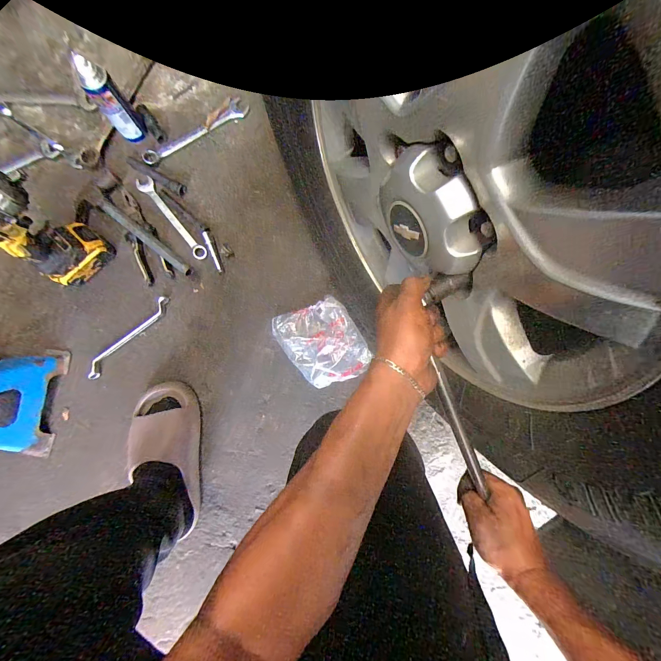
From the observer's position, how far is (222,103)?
0.685 meters

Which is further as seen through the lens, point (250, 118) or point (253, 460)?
point (250, 118)

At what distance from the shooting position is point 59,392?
577 mm

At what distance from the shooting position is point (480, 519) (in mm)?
344

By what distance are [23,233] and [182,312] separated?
10.27 inches

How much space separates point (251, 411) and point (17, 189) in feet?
1.636

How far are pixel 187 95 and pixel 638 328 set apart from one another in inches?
35.08

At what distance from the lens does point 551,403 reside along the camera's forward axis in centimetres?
28.2

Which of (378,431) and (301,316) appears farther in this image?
(301,316)

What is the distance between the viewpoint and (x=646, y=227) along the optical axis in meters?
0.163

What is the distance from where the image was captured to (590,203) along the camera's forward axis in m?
0.180

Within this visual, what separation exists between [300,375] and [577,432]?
45.7cm

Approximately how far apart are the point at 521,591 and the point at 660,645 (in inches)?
4.01

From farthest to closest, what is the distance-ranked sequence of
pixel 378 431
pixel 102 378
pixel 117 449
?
pixel 117 449 > pixel 102 378 > pixel 378 431

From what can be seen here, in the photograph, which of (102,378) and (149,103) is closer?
(102,378)

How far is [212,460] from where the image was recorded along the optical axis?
603 millimetres

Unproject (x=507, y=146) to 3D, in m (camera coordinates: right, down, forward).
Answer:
(0.117, -0.121, 0.201)

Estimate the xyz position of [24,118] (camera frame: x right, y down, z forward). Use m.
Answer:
(-0.658, -0.456, 0.655)

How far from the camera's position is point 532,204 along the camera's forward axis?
0.204m

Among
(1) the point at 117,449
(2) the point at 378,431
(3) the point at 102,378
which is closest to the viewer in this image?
(2) the point at 378,431

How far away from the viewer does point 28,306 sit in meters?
0.652

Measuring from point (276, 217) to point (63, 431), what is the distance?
0.602 metres

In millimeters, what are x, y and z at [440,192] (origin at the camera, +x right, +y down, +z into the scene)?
(93, -116, 257)
